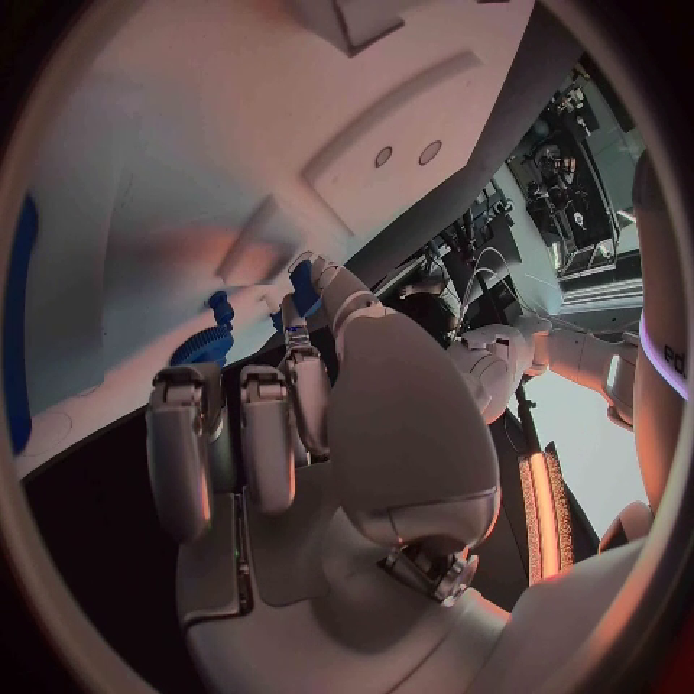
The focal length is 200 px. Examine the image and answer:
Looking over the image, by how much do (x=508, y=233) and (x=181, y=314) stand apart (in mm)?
1610

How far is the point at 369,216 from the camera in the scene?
0.155 meters

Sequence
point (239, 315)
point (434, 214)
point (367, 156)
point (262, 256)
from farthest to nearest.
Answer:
1. point (434, 214)
2. point (239, 315)
3. point (262, 256)
4. point (367, 156)

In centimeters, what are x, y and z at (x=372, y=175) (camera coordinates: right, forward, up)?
(1.9, 10.2, 8.5)

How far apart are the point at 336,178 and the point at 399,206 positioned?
11.6cm

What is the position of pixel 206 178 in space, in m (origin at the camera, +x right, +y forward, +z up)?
(-0.048, 0.049, 0.048)

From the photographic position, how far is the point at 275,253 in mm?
112

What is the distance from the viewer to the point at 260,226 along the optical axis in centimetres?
8.6

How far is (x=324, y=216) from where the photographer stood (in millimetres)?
122

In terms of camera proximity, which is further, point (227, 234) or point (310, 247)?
point (310, 247)

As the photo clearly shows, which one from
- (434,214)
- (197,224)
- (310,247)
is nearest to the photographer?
(197,224)

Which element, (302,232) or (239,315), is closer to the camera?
(302,232)

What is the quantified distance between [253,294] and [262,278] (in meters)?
0.032

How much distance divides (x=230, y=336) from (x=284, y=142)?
13.9 centimetres

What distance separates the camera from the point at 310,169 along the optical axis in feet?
0.259

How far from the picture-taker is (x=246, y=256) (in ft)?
0.311

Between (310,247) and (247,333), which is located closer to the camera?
(310,247)

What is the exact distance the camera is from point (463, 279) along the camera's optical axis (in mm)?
1177

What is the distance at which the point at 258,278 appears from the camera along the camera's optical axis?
0.121m

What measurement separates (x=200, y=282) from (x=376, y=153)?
0.373 ft

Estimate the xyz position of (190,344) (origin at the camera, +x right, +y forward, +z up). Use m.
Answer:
(-0.119, 0.125, 0.001)

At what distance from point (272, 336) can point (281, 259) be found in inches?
8.56

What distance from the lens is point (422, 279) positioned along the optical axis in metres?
1.621
